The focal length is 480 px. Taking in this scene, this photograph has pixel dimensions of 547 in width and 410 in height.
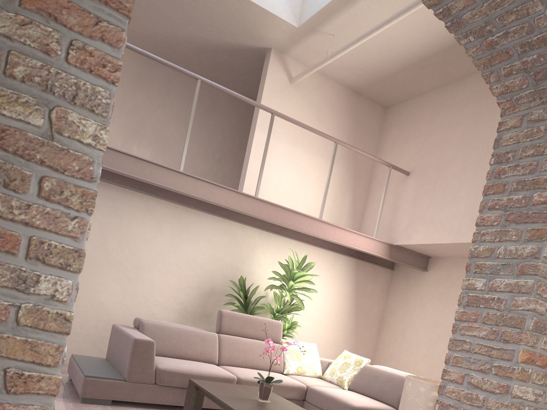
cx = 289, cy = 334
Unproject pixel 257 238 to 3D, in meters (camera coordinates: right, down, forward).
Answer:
(-0.42, -1.23, 6.20)

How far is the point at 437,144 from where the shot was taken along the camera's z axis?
603 centimetres

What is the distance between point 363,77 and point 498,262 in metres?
5.02

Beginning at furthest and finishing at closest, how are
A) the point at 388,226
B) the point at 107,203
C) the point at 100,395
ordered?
the point at 388,226
the point at 107,203
the point at 100,395

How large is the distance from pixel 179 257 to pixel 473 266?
13.3 feet

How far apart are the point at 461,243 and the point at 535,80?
3.42 meters

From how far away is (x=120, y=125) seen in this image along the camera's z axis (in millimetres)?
6889

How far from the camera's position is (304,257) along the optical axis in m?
5.73

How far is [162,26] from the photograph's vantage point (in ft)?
20.0

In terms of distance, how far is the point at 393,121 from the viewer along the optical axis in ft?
22.4

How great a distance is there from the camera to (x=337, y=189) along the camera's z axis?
681 cm

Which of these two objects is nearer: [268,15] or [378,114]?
[268,15]

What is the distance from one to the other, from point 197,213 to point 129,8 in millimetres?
4715

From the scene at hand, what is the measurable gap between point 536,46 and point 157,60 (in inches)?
149

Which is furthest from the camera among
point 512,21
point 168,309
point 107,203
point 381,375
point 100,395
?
point 168,309

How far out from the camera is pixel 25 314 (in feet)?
3.74

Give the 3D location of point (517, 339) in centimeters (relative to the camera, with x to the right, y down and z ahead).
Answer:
(99, 2, 211)

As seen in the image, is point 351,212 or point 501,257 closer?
point 501,257

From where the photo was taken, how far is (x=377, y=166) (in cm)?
698

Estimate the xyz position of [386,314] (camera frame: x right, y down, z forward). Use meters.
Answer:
(1.46, -0.30, 7.33)

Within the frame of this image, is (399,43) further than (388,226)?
No

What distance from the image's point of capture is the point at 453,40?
5.16 meters

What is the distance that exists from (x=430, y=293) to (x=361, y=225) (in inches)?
56.3
